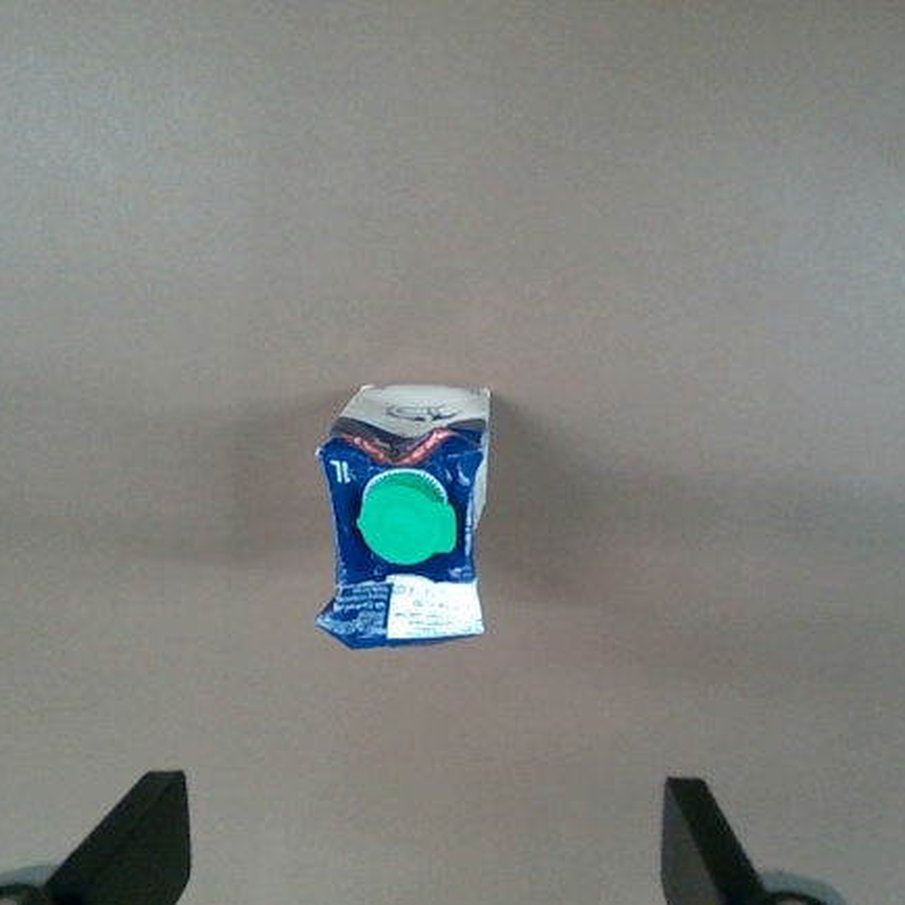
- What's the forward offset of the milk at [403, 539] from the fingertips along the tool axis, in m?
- Along the tool axis, the milk at [403, 539] sits beyond the tool tip by 0.152 meters.
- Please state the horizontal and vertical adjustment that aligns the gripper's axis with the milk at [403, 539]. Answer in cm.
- To line the gripper up with the milk at [403, 539] in its own frame, it should move 2.0 centimeters to the left and 2.9 centimeters up.
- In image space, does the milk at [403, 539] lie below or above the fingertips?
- The milk at [403, 539] appears above the fingertips in the photo.
